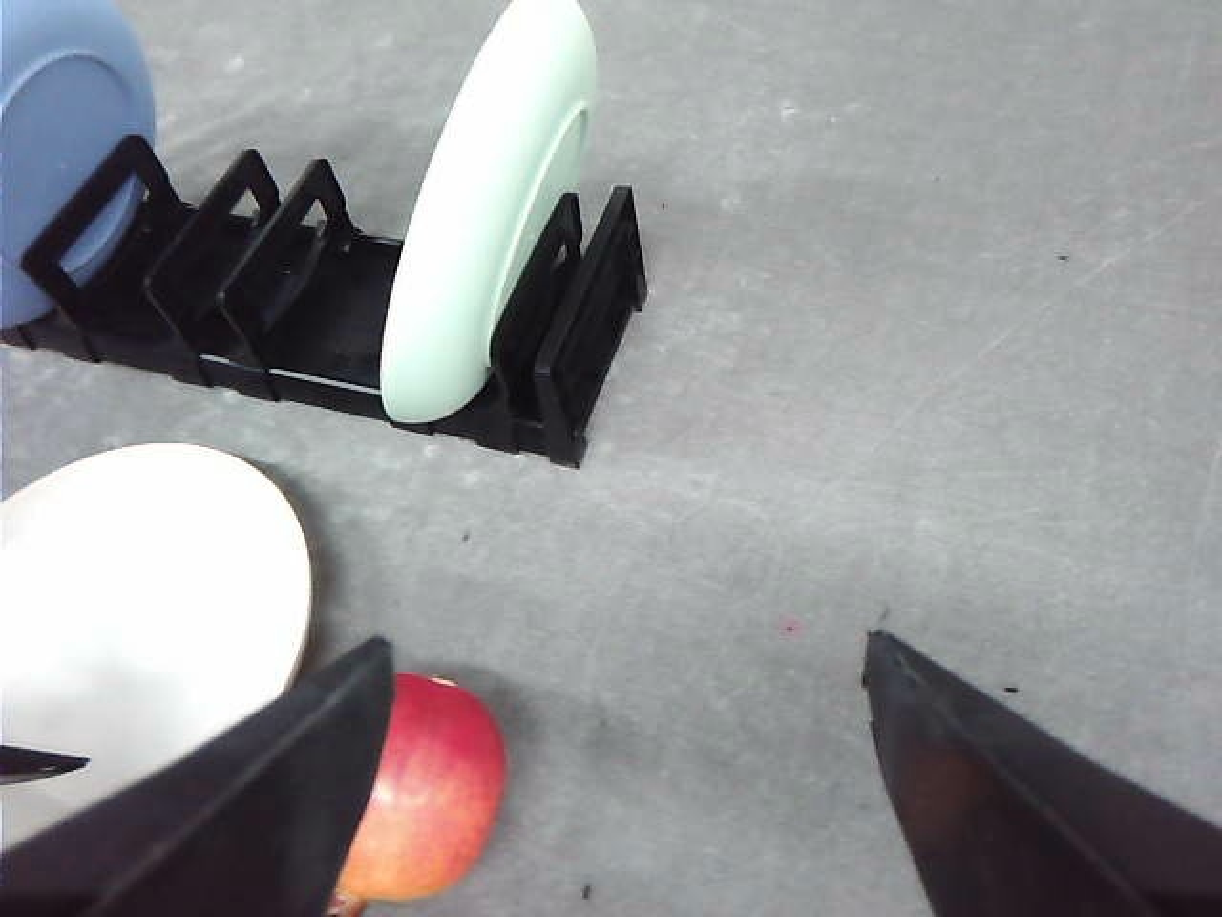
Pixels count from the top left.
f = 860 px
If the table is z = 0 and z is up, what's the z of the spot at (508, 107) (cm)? 18.0 centimetres.
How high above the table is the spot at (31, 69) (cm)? 15.2 centimetres.
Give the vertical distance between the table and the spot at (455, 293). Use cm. 13.8 centimetres.
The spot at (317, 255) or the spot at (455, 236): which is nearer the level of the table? The spot at (317, 255).
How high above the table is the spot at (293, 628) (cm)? 1.6 centimetres.
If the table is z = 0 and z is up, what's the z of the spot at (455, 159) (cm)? 17.9 centimetres.
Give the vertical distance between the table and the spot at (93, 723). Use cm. 0.0 centimetres.
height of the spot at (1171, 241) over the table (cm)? 0.0 centimetres.
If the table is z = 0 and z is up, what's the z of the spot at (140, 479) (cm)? 1.7 centimetres.
